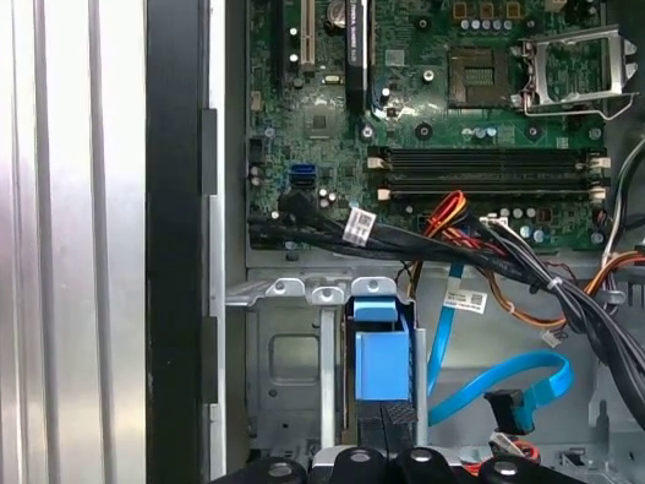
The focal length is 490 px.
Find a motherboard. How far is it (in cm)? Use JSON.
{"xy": [425, 69], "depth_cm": 33.3}
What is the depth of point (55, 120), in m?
0.347
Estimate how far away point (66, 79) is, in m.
0.347
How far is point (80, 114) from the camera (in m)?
0.347
